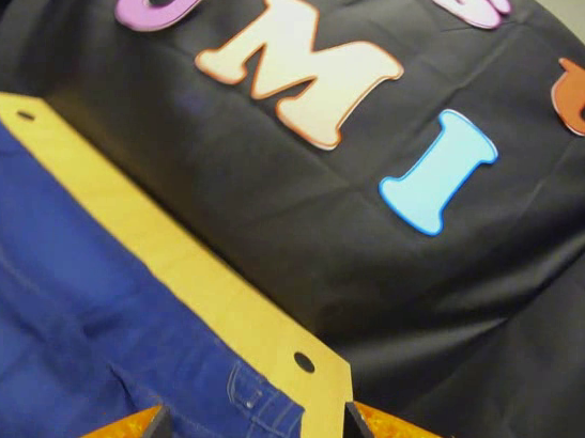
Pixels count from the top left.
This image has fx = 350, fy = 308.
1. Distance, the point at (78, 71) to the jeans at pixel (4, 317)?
627 mm
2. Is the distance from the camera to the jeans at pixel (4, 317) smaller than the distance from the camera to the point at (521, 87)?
yes
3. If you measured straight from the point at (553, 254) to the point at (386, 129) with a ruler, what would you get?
592 mm
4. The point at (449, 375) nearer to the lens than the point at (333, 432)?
no
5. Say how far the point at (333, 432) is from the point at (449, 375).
487 mm
